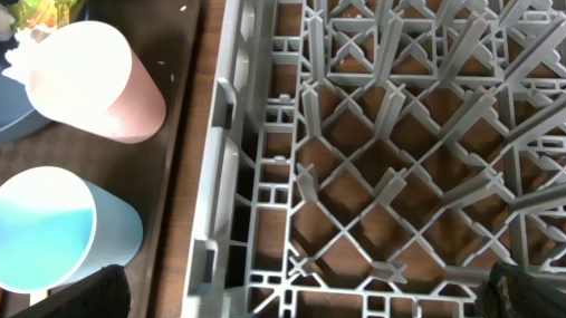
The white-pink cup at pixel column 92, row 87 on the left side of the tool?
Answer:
yes
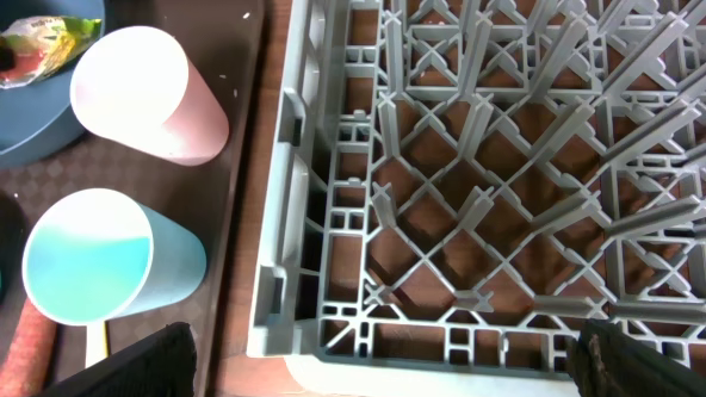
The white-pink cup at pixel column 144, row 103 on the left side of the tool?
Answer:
yes
